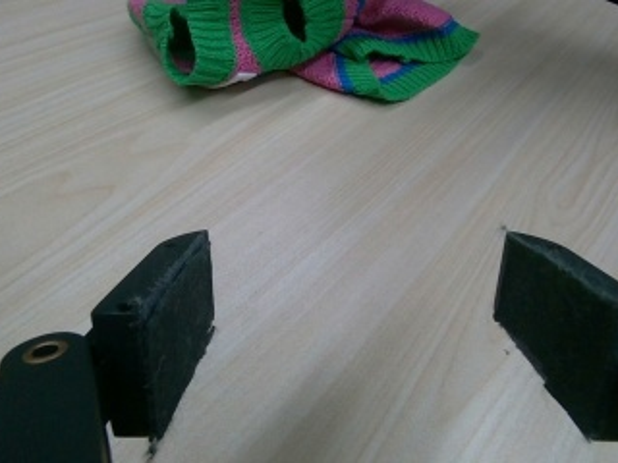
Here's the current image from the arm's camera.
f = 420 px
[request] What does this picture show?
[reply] A green, pink and blue knitted item lies on a pale wood-grain surface, with two dark gripper fingers in the foreground.
[request] I want to know how far the knitted garment at <296, 43> is from the point at <595, 139>. Measure in meters.
[reply] 0.190m
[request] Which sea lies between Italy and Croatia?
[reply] The Adriatic Sea lies between Italy and Croatia.
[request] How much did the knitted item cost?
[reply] Can't tell from the photo.
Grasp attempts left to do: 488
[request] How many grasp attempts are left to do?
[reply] 488 grasp attempts
[request] How much extra depth does the knitted garment at <296, 43> have over the point at <43, 352> in meters?
[reply] 0.168m
